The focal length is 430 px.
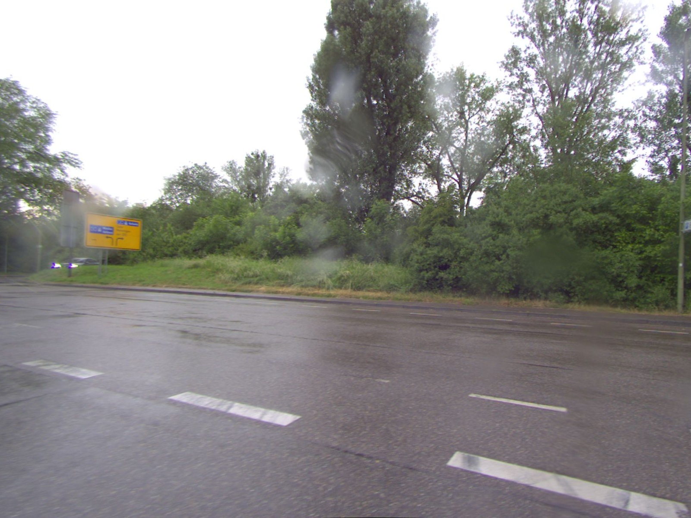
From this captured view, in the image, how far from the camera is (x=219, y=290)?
61.0 feet

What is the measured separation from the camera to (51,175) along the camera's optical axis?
38.5 meters

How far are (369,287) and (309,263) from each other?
4.26 meters

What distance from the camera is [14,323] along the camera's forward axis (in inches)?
356

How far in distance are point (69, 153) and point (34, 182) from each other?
4035 mm

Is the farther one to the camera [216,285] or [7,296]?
[216,285]

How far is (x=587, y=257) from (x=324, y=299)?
30.6ft

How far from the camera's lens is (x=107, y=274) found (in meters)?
25.3

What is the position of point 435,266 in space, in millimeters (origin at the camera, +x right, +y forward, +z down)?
(3503, 16382, 295)

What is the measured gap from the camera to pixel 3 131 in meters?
36.8

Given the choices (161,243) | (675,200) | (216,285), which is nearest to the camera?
(675,200)

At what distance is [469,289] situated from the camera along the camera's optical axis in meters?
15.7

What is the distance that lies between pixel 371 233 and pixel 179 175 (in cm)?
4174

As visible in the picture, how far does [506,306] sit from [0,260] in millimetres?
42853

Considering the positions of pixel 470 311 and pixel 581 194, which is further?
pixel 581 194

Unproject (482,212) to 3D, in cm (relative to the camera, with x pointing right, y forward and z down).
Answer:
(593, 1798, -195)

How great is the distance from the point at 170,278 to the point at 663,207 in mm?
21904

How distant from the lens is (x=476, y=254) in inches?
613

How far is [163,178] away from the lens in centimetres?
5664

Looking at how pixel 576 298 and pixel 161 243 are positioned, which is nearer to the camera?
pixel 576 298

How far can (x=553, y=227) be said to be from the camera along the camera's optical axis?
14.8 meters

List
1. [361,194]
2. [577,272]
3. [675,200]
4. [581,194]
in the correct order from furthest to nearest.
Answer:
[361,194] → [581,194] → [577,272] → [675,200]

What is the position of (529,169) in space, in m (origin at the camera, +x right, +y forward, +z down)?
(8.33, 18.69, -3.87)
